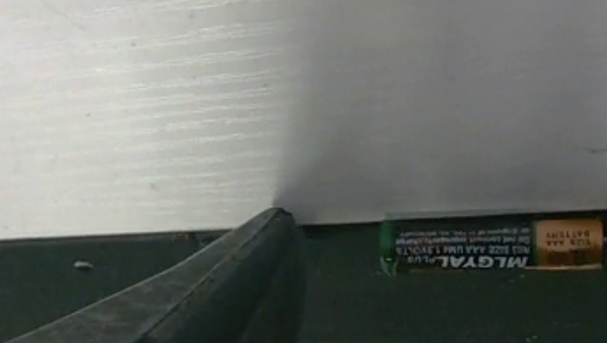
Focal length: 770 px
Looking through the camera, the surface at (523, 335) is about 16.7 centimetres away.
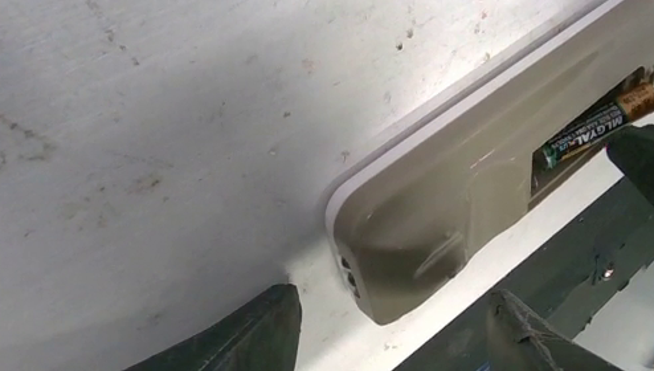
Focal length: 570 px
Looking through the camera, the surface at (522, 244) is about 23.1 centimetres away.
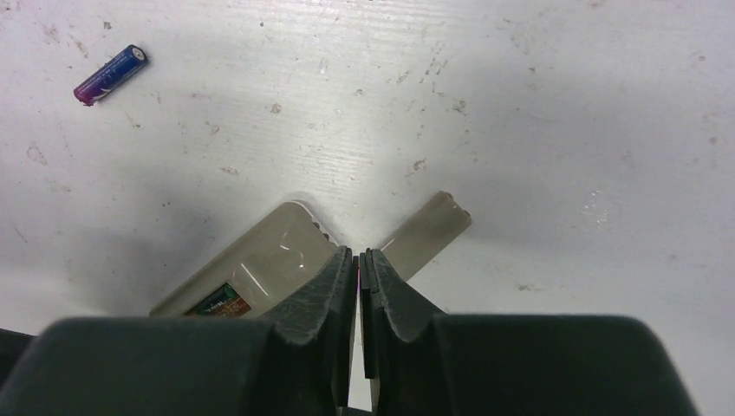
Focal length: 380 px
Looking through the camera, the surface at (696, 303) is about 19.4 centimetres away.
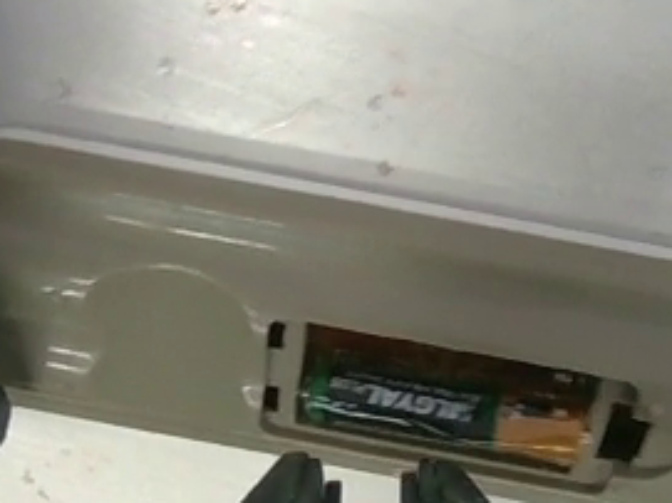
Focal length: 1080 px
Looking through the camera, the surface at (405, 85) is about 16.2 centimetres away.
